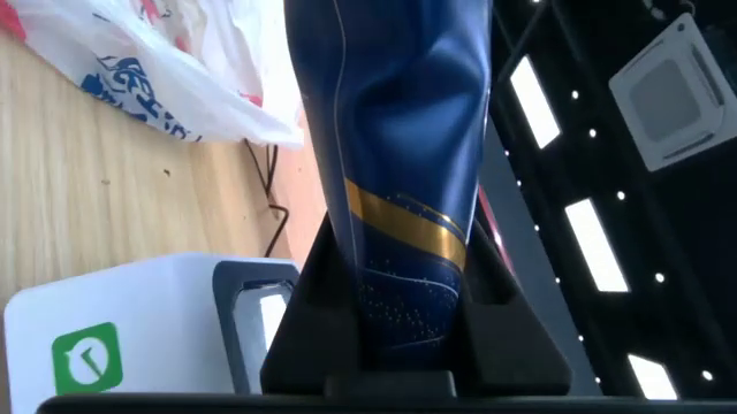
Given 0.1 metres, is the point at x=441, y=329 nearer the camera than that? Yes.
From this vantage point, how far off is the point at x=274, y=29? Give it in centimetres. About 34.1 centimetres from the camera.
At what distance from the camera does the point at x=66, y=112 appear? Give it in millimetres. About 169 millimetres from the camera.
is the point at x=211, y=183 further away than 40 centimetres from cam No.
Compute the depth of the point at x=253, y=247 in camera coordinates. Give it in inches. I'd say 14.7 inches.
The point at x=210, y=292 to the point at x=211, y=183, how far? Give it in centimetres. 21.5 centimetres or so.
